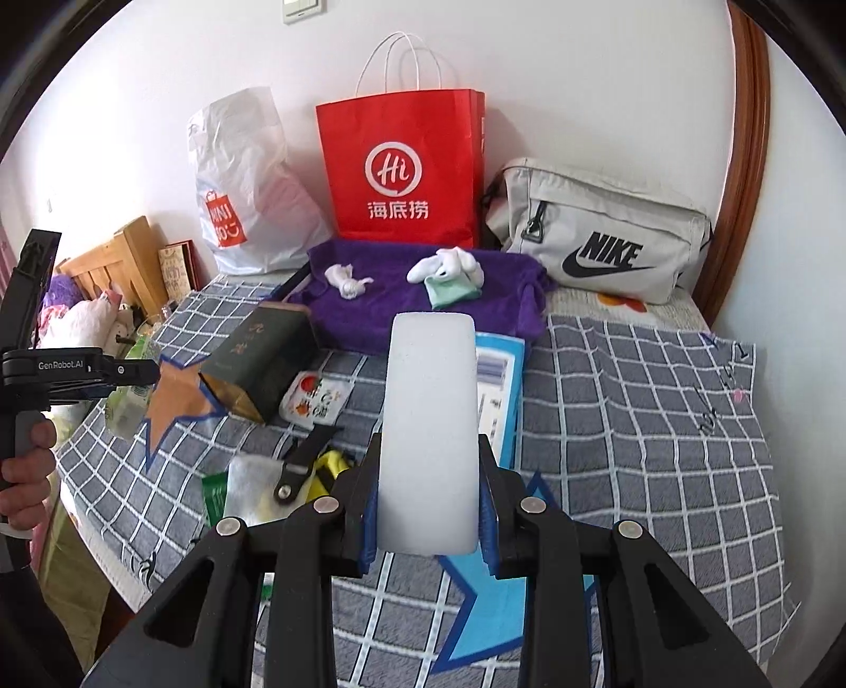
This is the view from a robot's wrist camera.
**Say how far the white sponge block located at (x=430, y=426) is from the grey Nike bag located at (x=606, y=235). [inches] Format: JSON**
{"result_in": 16.4}

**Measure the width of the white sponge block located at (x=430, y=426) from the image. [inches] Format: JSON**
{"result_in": 1.2}

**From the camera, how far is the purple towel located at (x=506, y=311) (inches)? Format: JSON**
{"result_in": 15.8}

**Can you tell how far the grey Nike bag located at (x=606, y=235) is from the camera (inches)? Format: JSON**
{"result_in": 14.9}

